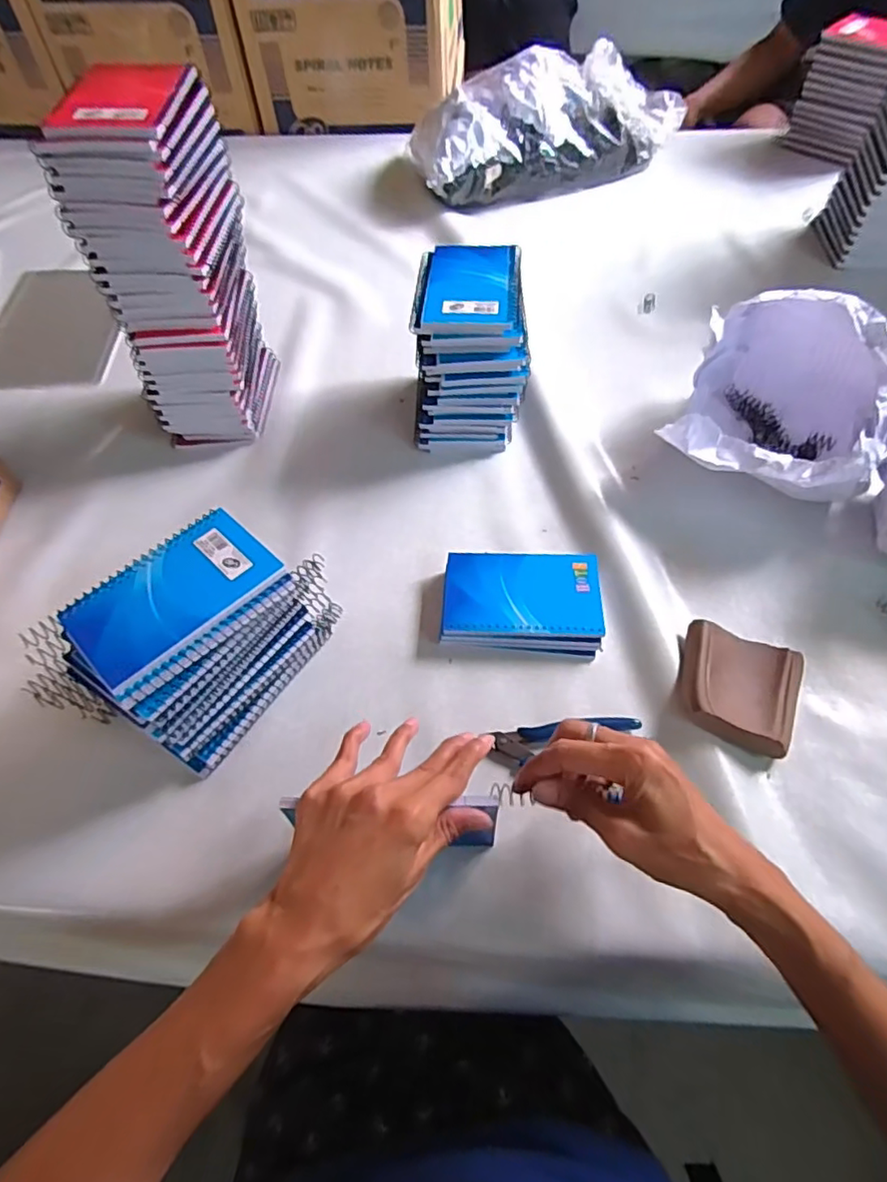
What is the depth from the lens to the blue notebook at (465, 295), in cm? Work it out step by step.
Opposite edges: (415, 290), (520, 290)
Real span parallel to the image plane: about 9.9 cm
Apparent span = 520 - 415 = 105 px
Focal length: about 590 px
Depth = focal length * real span / apparent span = 590 * 9.9 / 105 = 55.6 cm
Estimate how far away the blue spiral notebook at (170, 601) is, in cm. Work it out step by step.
Opposite edges: (80, 660), (252, 534)
Real span parallel to the image plane: about 14.5 cm
Apparent span = sqrt((252 - 80)^2 + (660 - 534)^2) = 213 px
Depth = focal length * real span / apparent span = 590 * 14.5 / 213 = 40.2 cm
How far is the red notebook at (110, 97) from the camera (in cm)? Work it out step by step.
Opposite edges: (43, 136), (197, 71)
Real span parallel to the image plane: about 12.6 cm
Apparent span = sqrt((197 - 43)^2 + (136 - 71)^2) = 167 px
Depth = focal length * real span / apparent span = 590 * 12.6 / 167 = 44.5 cm
